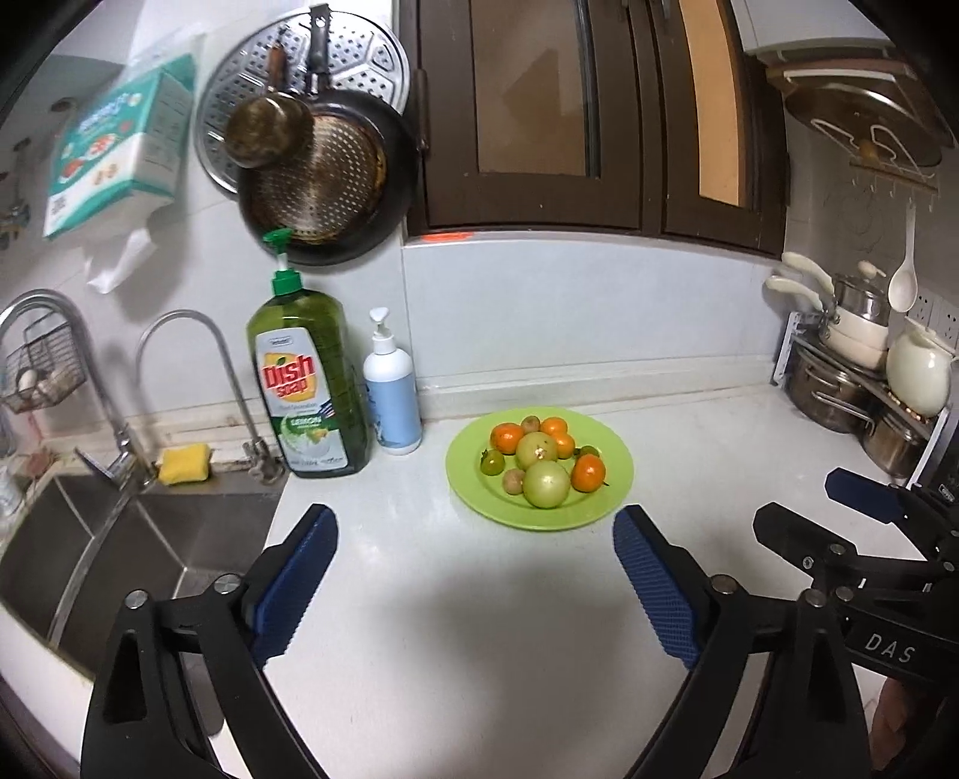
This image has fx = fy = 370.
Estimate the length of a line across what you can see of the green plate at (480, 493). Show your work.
Physical size ≈ 21.7 cm
Edge pixels: (446, 468), (633, 468)
Size in pixels = 633 - 446 = 187 px
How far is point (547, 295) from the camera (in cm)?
47.6
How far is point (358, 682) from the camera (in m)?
0.22
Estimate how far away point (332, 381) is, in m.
0.37
